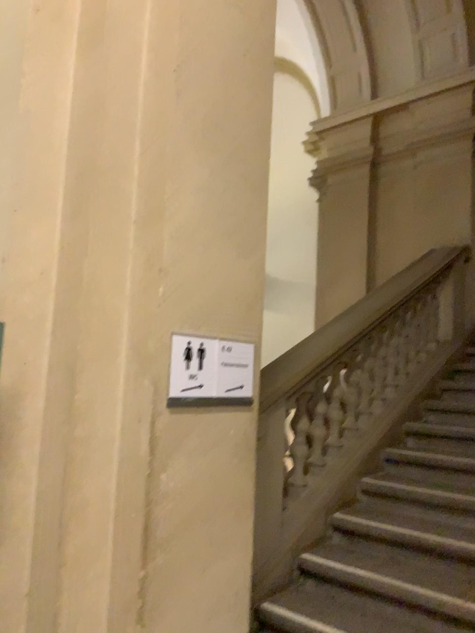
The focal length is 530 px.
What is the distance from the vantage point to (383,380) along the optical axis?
4023 millimetres

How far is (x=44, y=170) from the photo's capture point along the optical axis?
1.77 meters

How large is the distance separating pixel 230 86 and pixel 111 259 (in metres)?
0.83

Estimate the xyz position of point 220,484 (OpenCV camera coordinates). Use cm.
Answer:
(-7, 61, 189)

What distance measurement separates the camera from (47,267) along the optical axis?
177cm

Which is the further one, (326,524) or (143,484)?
(326,524)

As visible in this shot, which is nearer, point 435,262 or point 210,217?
point 210,217

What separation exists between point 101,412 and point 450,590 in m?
1.82

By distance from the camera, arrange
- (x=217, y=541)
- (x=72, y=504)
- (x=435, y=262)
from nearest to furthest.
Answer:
(x=72, y=504) < (x=217, y=541) < (x=435, y=262)

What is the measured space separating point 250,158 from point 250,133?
3.9 inches

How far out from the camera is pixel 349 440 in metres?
3.51

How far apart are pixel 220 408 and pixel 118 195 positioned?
0.82m

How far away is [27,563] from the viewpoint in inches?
65.7

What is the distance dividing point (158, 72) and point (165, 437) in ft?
4.09

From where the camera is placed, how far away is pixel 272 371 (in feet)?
9.82

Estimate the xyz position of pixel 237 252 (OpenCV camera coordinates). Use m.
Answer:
(0.00, -0.24, 2.01)

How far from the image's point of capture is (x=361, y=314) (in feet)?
12.5

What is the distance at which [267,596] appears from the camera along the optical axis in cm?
259

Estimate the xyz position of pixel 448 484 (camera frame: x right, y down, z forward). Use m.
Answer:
(1.21, 0.99, 3.08)

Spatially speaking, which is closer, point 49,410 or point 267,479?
point 49,410

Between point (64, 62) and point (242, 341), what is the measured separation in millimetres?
1176

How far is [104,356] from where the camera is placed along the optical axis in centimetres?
173

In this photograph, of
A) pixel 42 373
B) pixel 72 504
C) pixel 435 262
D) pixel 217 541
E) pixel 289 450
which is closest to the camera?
pixel 72 504
